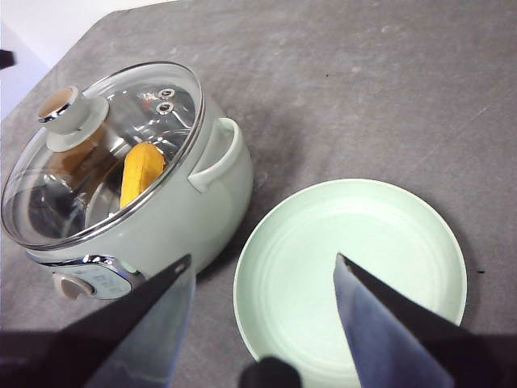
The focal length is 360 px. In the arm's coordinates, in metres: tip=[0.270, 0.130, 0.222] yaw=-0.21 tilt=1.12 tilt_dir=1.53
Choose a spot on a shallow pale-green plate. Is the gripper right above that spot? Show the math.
Shallow pale-green plate: at (404, 242)
Going straight down, the gripper lands: below the picture
Error right in the picture ≈ 0.069 m
Error up in the picture ≈ 0.115 m
Picture right, in the arm's axes = (cos(yaw), sin(yaw)) = (cos(-0.21), sin(-0.21)) = (0.978, -0.208)
Picture up, in the arm's axes = (-sin(yaw), cos(yaw)) = (0.208, 0.978)
Move = error right × picture right + error up × picture up = 0.069 × (0.978, -0.208) + 0.115 × (0.208, 0.978) = (0.091, 0.098) m
New position = tip + move = (0.270, 0.130) + (0.091, 0.098) = (0.361, 0.228) m
Length of the move = √(0.091² + 0.098²) = 0.134 m
Lined up (within 0.02 m)? 0.134 ≥ 0.02, so no
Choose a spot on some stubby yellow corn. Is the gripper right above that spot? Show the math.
Stubby yellow corn: at (141, 171)
Going straight down, the gripper lands: below the picture
Error right in the picture ≈ -0.186 m
Error up in the picture ≈ 0.219 m
Picture right, in the arm's axes = (cos(yaw), sin(yaw)) = (cos(-0.21), sin(-0.21)) = (0.978, -0.208)
Picture up, in the arm's axes = (-sin(yaw), cos(yaw)) = (0.208, 0.978)
Move = error right × picture right + error up × picture up = -0.186 × (0.978, -0.208) + 0.219 × (0.208, 0.978) = (-0.136, 0.253) m
New position = tip + move = (0.270, 0.130) + (-0.136, 0.253) = (0.134, 0.383) m
Length of the move = √((-0.136)² + 0.253²) = 0.287 m
Lined up (within 0.02 m)? 0.287 ≥ 0.02, so no
